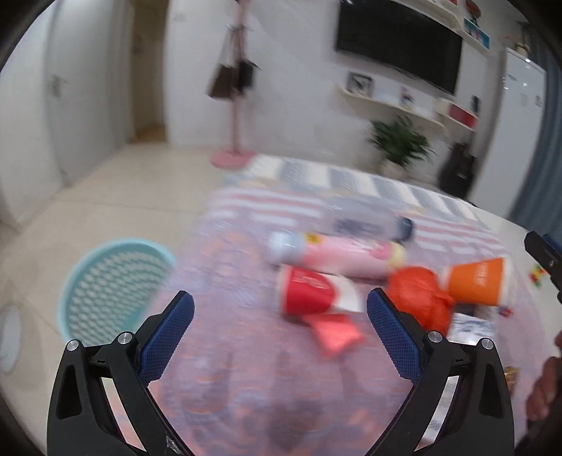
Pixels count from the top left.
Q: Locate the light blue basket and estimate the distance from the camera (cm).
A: (109,288), 36.0 cm
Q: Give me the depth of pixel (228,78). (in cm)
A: 107.8 cm
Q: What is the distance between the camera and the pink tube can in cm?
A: 24.4 cm
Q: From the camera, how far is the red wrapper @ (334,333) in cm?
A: 18.2 cm
